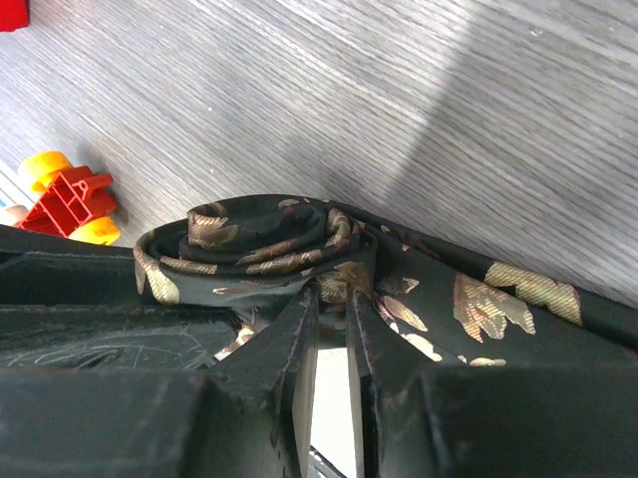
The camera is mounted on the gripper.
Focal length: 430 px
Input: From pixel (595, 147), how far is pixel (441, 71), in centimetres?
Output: 4.5 cm
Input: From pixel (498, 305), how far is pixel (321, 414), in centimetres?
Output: 15.4 cm
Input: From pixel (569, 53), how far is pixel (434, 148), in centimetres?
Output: 4.3 cm
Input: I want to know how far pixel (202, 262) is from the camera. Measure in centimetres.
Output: 13.7 cm
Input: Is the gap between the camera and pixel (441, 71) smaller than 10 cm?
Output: No
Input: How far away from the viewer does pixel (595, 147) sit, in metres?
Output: 0.103 m
